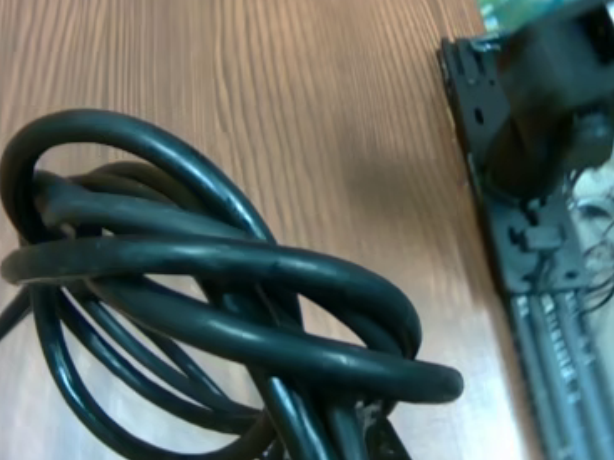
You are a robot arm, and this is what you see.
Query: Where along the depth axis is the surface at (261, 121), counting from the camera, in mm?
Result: The camera is 460 mm from the surface at (261, 121).
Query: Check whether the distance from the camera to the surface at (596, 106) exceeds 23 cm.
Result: Yes.
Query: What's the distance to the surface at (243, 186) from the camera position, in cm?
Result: Its depth is about 43.1 cm.
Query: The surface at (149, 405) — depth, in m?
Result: The depth is 0.355 m.
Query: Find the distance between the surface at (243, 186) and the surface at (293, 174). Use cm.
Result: approx 4.1 cm
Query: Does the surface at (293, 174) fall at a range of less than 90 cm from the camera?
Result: Yes.
